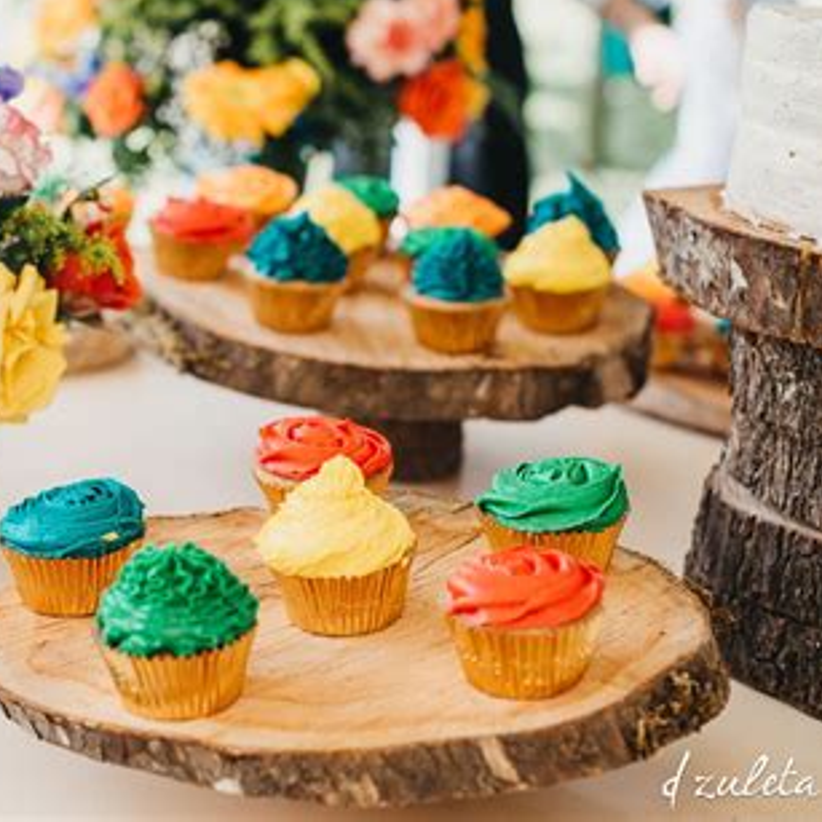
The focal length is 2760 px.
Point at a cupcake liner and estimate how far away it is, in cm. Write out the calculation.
Pixel: (180, 681)
Edges: (116, 689), (244, 673)
Size in pixels = √((244 − 116)² + (689 − 673)²) = 129 px
Actual size ≈ 5.5 cm
Depth = focal length × actual size ÷ size in pixels = 2760 × 5.5 ÷ 129 = 117.7 cm
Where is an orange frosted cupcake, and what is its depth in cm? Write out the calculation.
Pixel: (526, 619)
Edges: (461, 665), (595, 568)
Size in pixels = √((595 − 461)² + (665 − 568)²) = 165 px
Actual size ≈ 7.1 cm
Depth = focal length × actual size ÷ size in pixels = 2760 × 7.1 ÷ 165 = 118.8 cm
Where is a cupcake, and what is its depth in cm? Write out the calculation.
Pixel: (338, 552)
Edges: (319, 469), (357, 633)
Size in pixels = √((357 − 319)² + (633 − 469)²) = 168 px
Actual size ≈ 7.7 cm
Depth = focal length × actual size ÷ size in pixels = 2760 × 7.7 ÷ 168 = 126.5 cm
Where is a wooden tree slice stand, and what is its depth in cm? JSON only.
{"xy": [373, 686], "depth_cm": 121.3}
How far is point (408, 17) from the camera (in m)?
1.93
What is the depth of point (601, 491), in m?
1.30
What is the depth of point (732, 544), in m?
1.38
